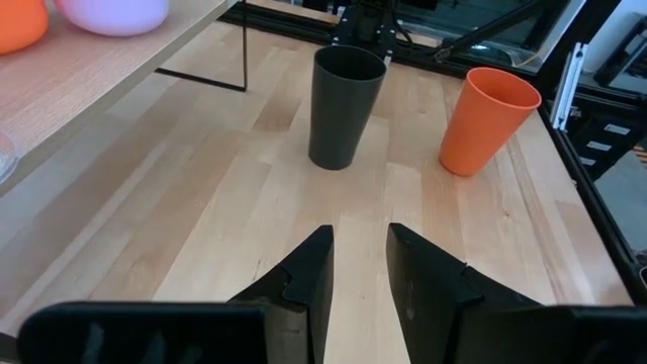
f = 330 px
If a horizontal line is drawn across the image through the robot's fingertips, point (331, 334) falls below it.
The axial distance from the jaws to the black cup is 26.5 cm.
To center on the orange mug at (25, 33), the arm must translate left.
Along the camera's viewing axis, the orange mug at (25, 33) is 22.3 cm out.
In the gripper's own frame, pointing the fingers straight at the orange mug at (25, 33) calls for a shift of 21.7 cm to the left and 7.7 cm up.
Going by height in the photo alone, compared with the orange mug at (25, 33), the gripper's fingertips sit lower.
